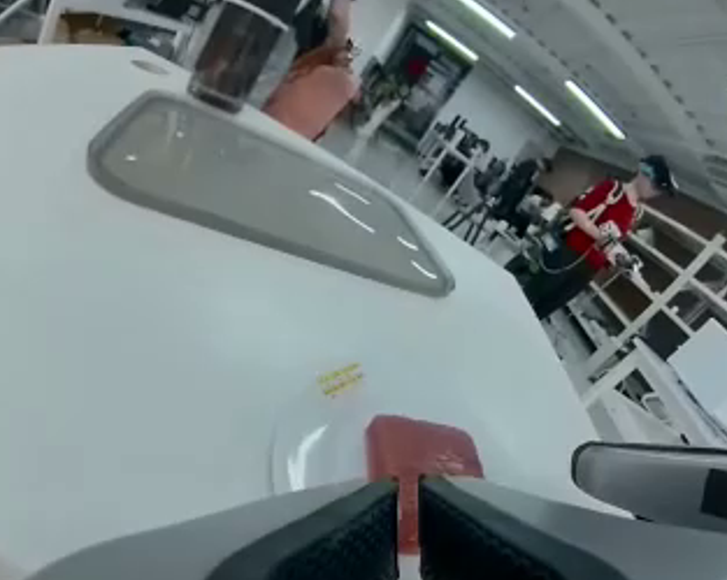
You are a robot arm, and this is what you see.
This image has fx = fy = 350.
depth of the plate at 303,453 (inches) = 6
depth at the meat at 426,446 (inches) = 6
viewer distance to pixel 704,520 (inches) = 3
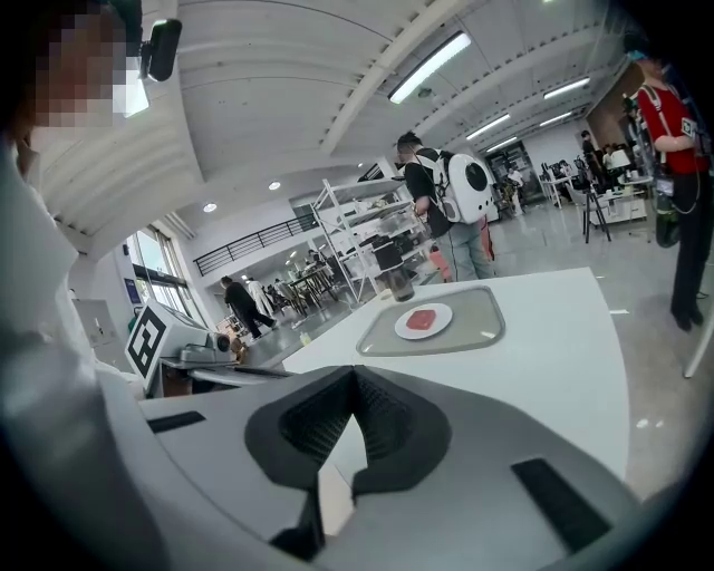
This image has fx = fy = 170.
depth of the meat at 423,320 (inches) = 16
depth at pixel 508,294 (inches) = 13
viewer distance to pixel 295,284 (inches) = 121
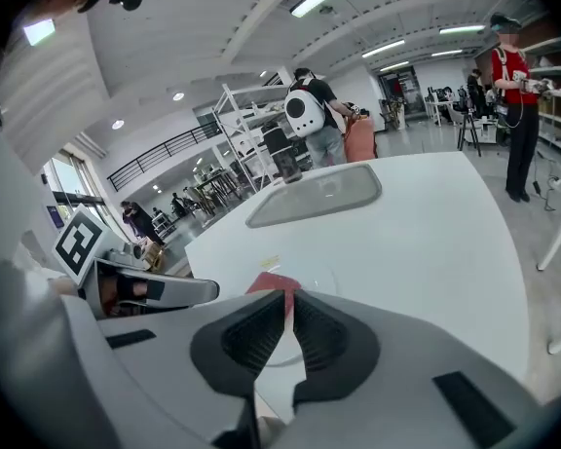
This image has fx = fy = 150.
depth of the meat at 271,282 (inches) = 7
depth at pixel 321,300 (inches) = 3
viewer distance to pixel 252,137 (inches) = 68
